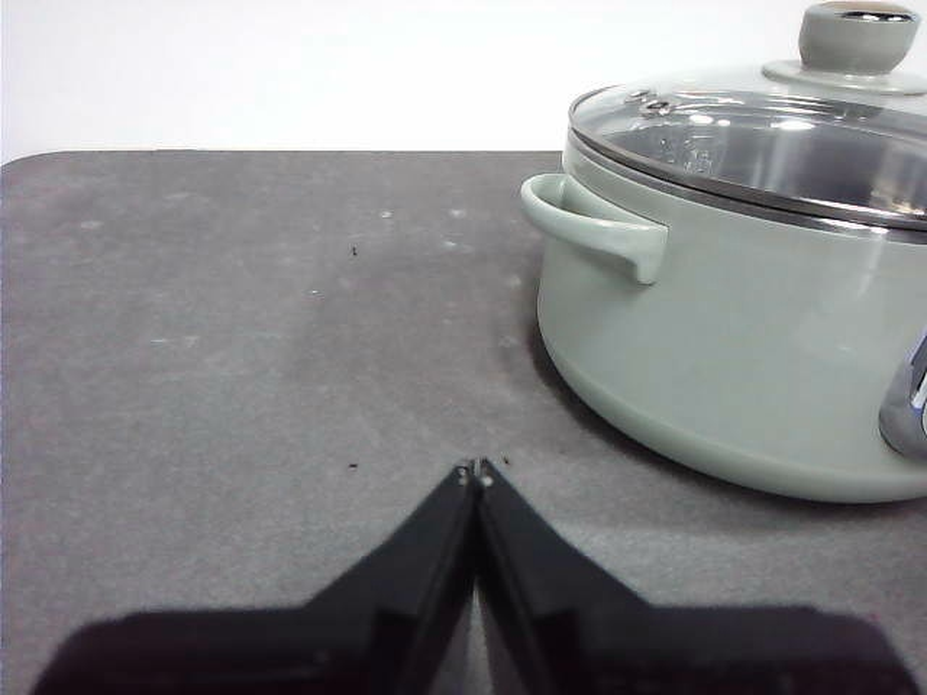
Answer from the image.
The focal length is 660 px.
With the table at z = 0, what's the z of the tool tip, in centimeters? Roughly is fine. 12 centimeters
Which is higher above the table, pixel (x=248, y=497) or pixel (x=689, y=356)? pixel (x=689, y=356)
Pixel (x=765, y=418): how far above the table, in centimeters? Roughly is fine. 5 centimeters
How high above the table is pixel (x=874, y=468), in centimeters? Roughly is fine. 4 centimeters
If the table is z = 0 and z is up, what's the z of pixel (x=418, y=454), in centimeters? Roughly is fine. 0 centimeters
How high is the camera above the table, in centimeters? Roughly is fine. 21 centimeters
